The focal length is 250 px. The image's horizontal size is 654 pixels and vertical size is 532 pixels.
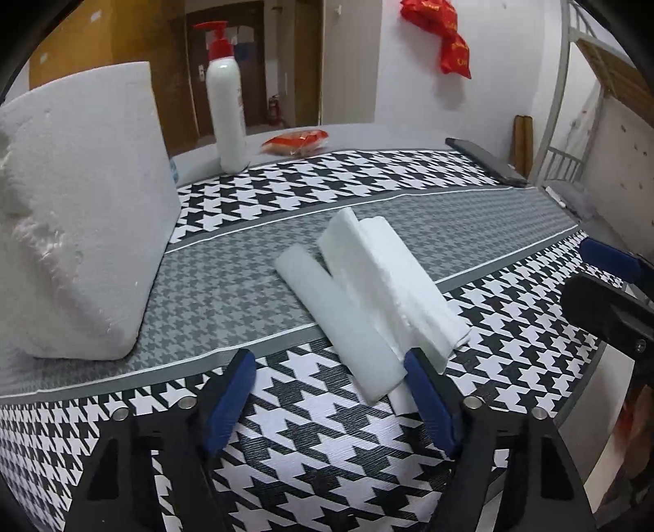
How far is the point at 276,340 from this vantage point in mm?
133

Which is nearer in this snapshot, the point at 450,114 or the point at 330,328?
the point at 330,328

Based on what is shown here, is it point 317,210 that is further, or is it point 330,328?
point 317,210

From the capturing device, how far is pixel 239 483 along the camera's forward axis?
0.271ft

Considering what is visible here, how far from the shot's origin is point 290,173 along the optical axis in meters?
0.26

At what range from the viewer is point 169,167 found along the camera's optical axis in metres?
0.18

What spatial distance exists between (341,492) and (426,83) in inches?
62.70

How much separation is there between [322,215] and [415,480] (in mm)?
198

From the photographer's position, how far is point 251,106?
2778 mm

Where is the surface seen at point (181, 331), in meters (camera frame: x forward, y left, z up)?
(0.134, 0.091, -0.028)

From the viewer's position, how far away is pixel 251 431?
100 millimetres

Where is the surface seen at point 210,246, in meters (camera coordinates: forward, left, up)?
(0.182, 0.093, 0.030)

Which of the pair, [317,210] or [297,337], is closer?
[297,337]

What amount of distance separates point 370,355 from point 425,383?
3.6cm

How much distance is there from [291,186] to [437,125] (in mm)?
1488

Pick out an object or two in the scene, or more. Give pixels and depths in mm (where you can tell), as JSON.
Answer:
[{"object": "foam block", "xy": [80, 213]}, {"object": "folded tissues", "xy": [368, 303], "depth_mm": 136}, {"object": "houndstooth counter", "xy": [327, 457], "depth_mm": 94}]

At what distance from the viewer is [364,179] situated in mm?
255

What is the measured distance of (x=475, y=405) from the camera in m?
0.07
